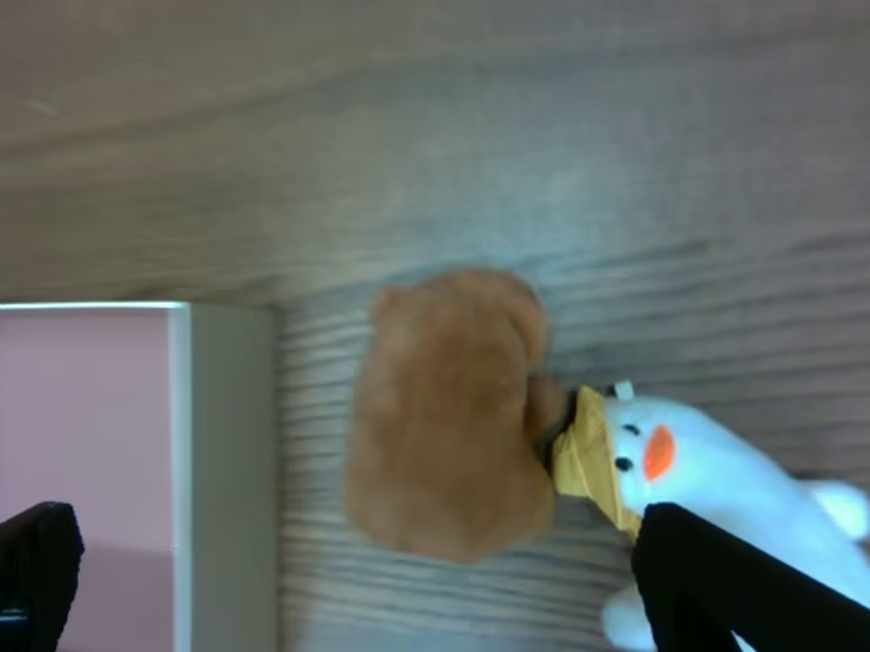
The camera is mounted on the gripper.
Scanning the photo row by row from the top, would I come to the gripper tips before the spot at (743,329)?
No.
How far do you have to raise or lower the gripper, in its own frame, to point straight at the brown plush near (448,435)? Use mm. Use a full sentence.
The TCP, moving up or down in the gripper frame to center on the brown plush near (448,435), needs to go 48 millimetres down.
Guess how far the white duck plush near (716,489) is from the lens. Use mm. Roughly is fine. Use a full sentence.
The distance between the lens and the white duck plush near (716,489) is 201 millimetres.
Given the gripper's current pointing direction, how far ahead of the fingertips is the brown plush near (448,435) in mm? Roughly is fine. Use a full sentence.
The axial distance from the jaws to the brown plush near (448,435) is 96 millimetres.
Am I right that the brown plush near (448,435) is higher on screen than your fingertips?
Yes.
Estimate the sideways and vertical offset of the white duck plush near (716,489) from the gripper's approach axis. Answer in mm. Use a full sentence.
The in-plane displacement from the gripper axis to the white duck plush near (716,489) amounts to 127 millimetres right and 65 millimetres down.
